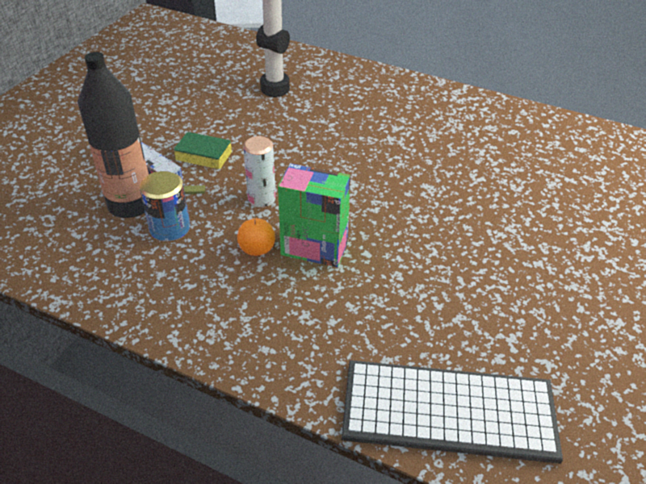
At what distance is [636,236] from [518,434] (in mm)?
518

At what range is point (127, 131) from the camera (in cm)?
114.9

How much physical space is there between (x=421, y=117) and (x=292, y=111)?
0.290 m

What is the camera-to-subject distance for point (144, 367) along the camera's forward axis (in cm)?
204.8

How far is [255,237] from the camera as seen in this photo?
115.6cm

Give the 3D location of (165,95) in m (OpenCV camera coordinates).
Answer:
(-0.365, -0.341, 1.567)

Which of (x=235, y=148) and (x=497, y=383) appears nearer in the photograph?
(x=497, y=383)

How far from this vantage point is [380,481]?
70.71 inches

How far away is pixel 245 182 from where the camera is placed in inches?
52.89

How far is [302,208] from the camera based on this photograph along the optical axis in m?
1.106

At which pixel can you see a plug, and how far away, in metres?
[194, 189], 1.313 metres

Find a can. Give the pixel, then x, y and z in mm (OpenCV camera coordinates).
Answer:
(259, 171), at (-115, -128, 1224)

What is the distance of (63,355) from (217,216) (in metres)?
1.081

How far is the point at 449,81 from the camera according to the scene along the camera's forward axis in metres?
1.625

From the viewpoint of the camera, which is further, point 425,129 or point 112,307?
point 425,129

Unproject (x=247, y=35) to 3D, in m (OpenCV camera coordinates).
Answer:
(-0.200, -0.547, 1.780)

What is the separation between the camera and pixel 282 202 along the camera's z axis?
1.109 m

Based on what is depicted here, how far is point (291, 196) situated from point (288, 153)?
0.338 m

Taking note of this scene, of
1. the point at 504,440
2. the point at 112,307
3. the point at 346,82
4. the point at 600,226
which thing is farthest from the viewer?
the point at 346,82
